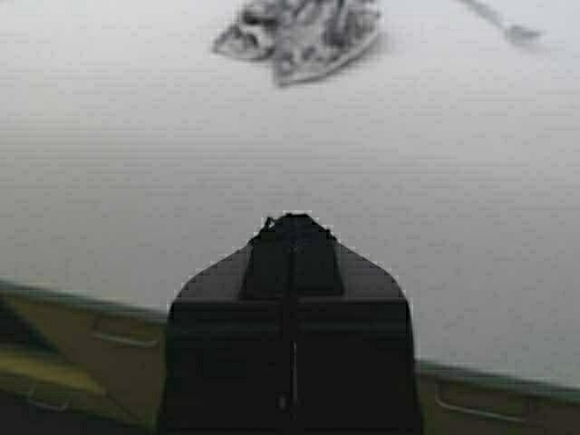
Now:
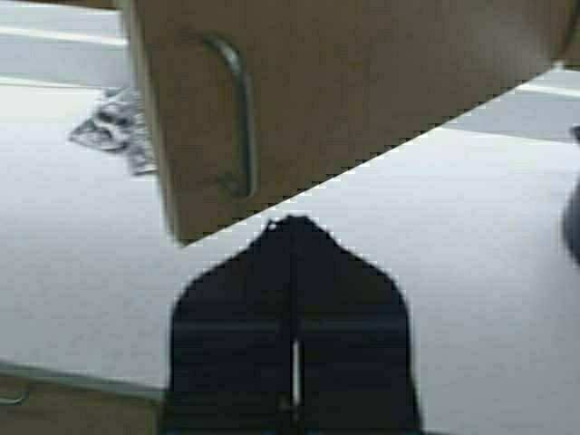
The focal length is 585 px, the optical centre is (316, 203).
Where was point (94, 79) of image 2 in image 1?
out of view
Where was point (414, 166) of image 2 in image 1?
out of view
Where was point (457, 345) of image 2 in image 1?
out of view
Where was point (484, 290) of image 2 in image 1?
out of view
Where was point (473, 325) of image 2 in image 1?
out of view
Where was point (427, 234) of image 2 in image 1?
out of view
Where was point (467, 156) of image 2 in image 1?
out of view
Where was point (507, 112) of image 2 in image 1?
out of view
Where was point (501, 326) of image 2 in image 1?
out of view
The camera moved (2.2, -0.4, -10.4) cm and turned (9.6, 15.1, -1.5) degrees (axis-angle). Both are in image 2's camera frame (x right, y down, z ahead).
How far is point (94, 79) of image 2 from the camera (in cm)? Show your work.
In image 1: out of view, so can't triangulate
Estimated depth ≈ 93.7 cm
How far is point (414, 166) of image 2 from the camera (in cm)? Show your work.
In image 1: out of view, so can't triangulate
Estimated depth ≈ 88.2 cm
